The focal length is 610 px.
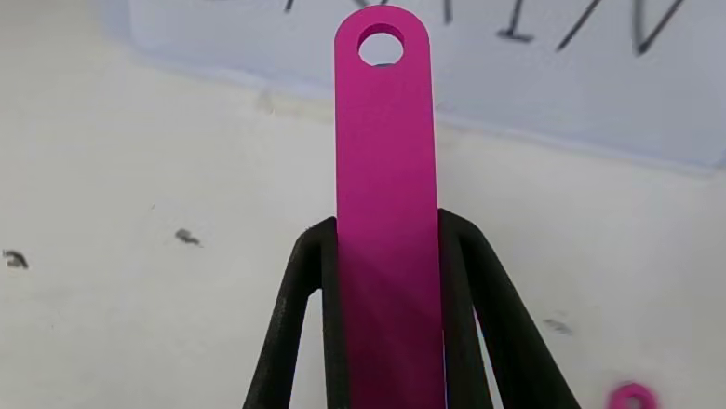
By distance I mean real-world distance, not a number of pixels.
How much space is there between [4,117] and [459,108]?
239 millimetres

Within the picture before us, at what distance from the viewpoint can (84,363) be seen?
10.20 inches

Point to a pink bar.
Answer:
(385, 154)

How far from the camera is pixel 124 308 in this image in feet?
0.886

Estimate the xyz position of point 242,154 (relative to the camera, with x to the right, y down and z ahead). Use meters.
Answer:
(-0.060, -0.025, 0.303)

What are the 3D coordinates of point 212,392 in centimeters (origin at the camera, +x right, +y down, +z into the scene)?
(-6.5, 8.1, 25.1)

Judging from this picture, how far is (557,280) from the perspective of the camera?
26.6cm

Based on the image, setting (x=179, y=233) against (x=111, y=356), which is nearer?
(x=111, y=356)

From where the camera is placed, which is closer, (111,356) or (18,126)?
(111,356)

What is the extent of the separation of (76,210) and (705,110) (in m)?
0.292

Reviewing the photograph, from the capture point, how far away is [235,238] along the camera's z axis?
282mm

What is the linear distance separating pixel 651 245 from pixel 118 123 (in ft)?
0.868

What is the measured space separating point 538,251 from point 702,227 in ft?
0.239

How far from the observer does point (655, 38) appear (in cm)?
26.0

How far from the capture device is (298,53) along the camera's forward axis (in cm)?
30.6

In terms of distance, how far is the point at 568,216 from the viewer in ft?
0.916

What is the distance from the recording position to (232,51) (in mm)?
314

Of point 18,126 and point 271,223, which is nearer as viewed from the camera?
point 271,223
